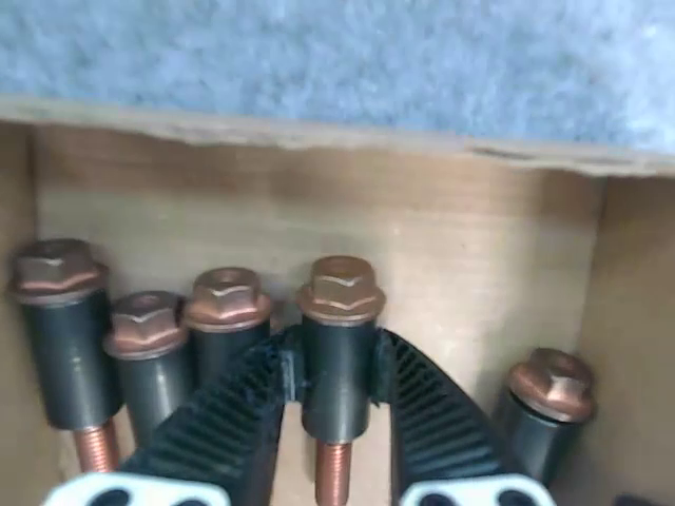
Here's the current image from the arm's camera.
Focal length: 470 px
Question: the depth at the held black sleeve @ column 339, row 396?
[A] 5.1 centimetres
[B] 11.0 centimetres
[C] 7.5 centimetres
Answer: [B]

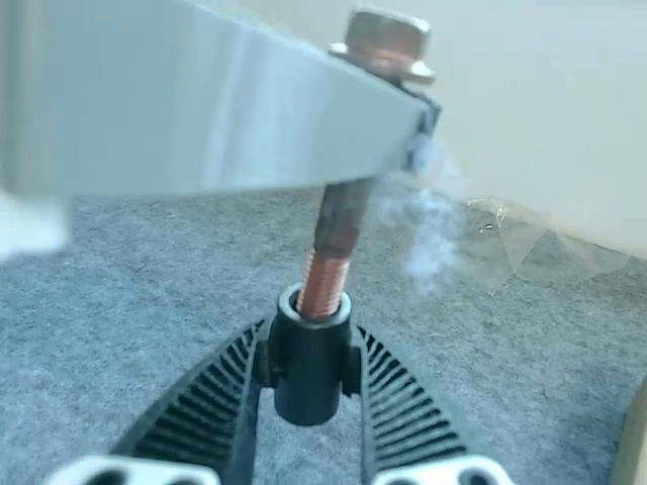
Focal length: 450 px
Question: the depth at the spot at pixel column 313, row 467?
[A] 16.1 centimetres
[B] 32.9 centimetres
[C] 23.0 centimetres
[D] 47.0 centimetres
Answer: [C]

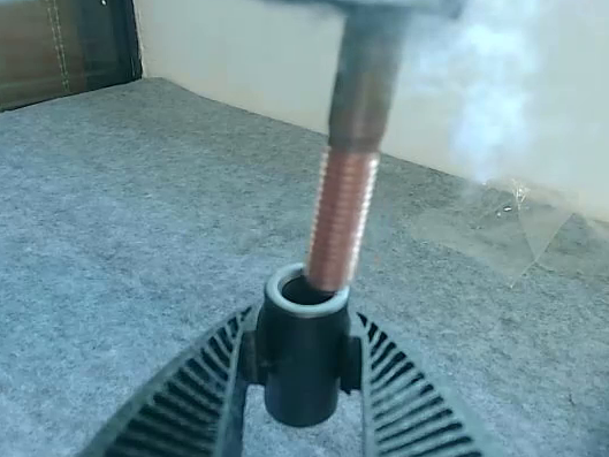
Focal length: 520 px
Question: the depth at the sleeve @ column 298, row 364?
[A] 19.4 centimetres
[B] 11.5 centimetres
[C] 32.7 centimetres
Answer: [B]

